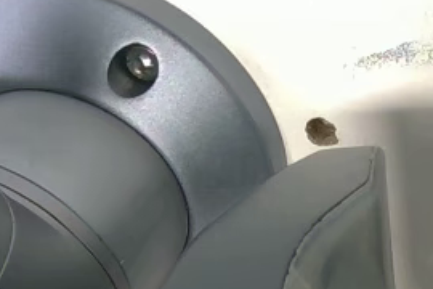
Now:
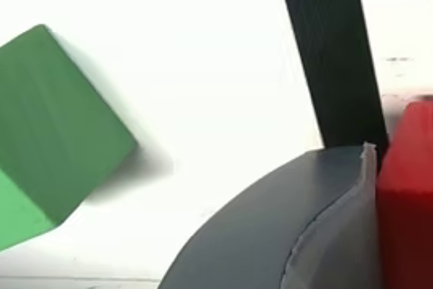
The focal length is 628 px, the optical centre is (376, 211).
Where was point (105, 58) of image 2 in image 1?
out of view
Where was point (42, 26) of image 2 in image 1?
out of view
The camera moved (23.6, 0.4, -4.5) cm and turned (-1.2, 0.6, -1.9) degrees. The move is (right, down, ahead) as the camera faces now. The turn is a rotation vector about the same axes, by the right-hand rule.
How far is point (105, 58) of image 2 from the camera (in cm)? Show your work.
Match in image 1: out of view, so can't triangulate
Depth by eye ~ 16.6 cm
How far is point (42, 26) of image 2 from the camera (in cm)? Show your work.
Match in image 1: out of view, so can't triangulate
Depth by eye ~ 16.2 cm
